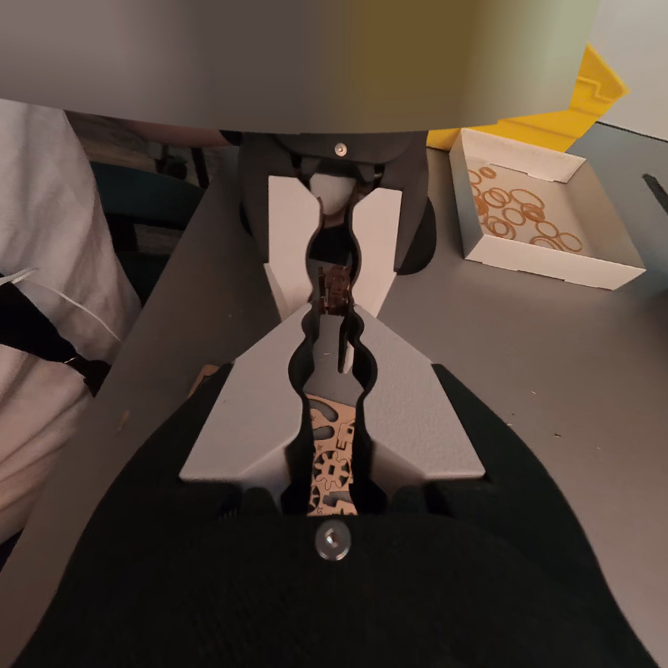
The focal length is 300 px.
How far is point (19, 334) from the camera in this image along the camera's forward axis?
0.166m

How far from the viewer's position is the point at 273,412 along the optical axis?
0.259 feet

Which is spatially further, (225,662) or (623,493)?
(623,493)

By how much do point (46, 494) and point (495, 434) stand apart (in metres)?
0.217

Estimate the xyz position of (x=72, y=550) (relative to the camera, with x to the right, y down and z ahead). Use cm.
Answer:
(-12.9, 10.7, 15.1)

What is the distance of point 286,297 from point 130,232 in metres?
0.437

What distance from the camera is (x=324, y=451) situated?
189mm

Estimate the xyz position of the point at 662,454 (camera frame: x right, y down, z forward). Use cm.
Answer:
(25.6, 9.4, 23.0)

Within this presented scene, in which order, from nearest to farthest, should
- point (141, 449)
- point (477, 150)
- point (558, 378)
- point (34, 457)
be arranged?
point (141, 449)
point (34, 457)
point (558, 378)
point (477, 150)

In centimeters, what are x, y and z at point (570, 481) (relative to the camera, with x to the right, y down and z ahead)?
(16.6, 10.3, 20.9)

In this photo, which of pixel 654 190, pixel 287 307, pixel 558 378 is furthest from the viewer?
pixel 654 190

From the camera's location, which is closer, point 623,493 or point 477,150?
point 623,493

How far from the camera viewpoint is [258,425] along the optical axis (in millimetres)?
75

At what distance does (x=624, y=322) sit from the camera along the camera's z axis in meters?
0.293

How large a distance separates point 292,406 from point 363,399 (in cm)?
1.9

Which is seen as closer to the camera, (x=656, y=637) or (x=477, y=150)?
(x=656, y=637)

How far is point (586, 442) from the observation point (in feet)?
0.737

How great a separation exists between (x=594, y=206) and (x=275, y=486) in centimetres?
46.6

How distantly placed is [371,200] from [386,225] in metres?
0.014

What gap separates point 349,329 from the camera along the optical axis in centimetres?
12.8

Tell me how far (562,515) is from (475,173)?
0.419m

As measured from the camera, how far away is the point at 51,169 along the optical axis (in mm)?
189

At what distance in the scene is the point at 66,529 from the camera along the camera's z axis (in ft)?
0.506
